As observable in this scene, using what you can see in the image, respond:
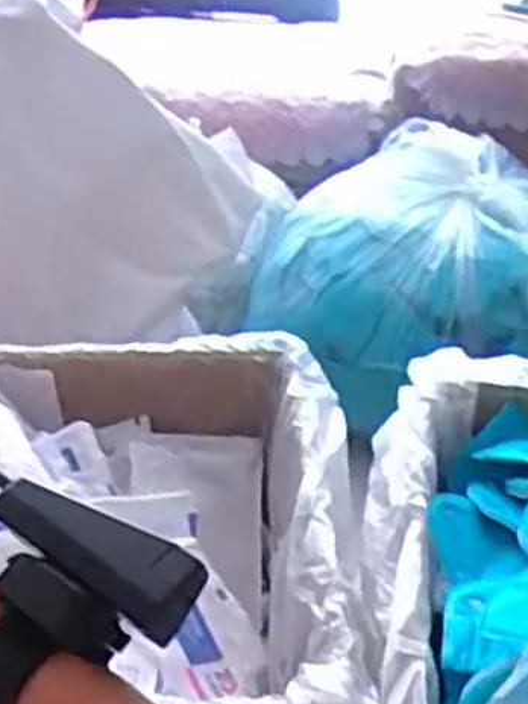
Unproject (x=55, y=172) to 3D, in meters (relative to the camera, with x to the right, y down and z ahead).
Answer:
(-0.282, -0.243, 1.410)

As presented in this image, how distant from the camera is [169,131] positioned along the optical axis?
139.6 centimetres

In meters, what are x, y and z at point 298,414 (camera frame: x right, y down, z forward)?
(0.028, 0.051, 0.820)

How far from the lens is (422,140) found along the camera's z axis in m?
1.84

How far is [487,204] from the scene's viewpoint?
1716 millimetres

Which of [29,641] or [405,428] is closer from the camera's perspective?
[29,641]

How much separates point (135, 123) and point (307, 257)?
0.51 meters

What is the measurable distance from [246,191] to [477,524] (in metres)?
0.93

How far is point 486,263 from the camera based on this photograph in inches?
62.68

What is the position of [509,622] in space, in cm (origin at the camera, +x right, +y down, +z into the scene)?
(13.5, 14.9, 54.7)

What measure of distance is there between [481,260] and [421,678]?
1104 mm

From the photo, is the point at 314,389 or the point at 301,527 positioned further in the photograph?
the point at 314,389

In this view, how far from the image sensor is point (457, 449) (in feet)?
2.74

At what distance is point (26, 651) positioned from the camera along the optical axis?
0.31m

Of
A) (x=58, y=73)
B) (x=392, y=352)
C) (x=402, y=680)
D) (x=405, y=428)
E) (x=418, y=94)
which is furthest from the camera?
(x=418, y=94)

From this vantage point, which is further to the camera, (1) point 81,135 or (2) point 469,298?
(2) point 469,298

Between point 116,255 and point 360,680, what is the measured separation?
0.95 m

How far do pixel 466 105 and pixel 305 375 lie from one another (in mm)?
1384

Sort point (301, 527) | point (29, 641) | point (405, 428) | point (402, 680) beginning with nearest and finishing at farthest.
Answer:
1. point (29, 641)
2. point (402, 680)
3. point (301, 527)
4. point (405, 428)

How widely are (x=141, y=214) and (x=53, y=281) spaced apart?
159 mm

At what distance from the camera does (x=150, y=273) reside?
1455 millimetres

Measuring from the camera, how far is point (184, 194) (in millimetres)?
1431

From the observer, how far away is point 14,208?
4.727ft
